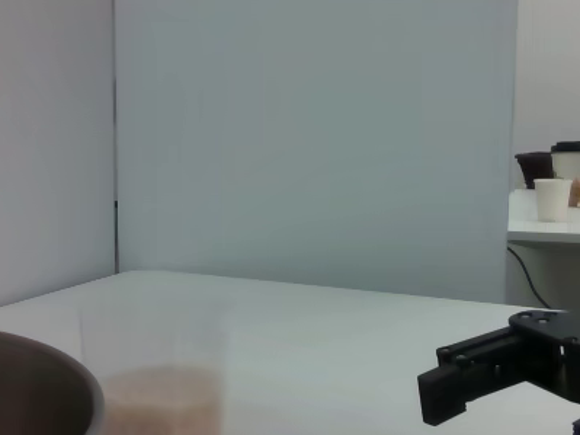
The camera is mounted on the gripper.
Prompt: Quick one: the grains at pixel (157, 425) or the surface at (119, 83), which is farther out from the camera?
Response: the surface at (119, 83)

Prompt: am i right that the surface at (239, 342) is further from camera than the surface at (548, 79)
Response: nope

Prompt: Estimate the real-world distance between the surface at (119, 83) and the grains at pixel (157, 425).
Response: 58.6 cm

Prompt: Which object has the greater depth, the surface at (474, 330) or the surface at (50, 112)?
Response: the surface at (50, 112)

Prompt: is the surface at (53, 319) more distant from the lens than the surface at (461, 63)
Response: nope

